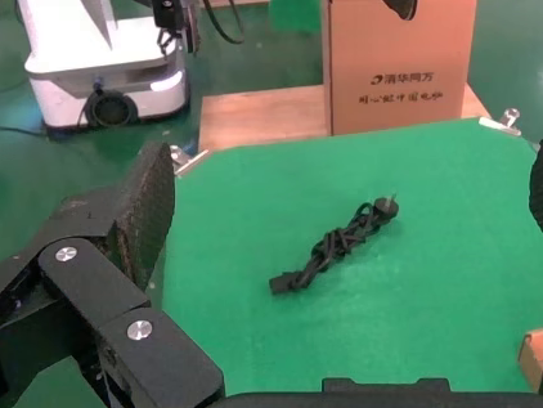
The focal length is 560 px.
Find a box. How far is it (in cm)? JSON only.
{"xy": [394, 58], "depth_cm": 154.3}
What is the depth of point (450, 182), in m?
0.856
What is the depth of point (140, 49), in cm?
216.4
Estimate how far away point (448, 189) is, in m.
0.842
